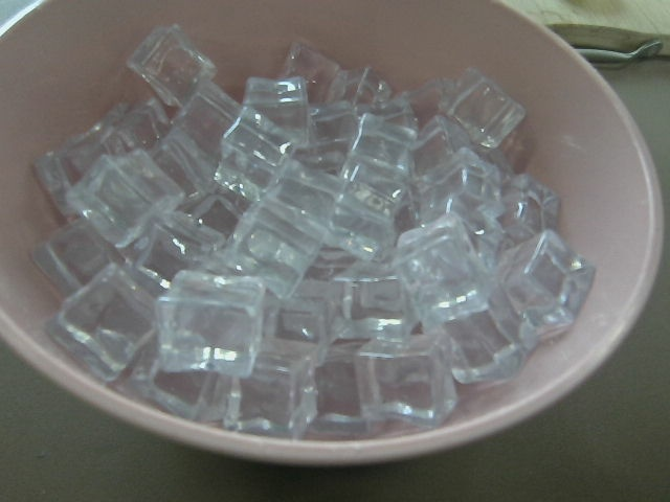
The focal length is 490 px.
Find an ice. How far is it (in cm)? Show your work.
Location: (165, 60)
Edge pixels: (151, 85), (192, 44)
Span in pixels = √((192 - 151)² + (85 - 44)²) = 58 px
True span ≈ 2.3 cm
Depth = focal length · true span / span in pixels = 490 · 2.3 / 58 = 19.4 cm
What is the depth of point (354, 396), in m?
0.147
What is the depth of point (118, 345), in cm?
13.4
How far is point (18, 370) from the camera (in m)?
0.185
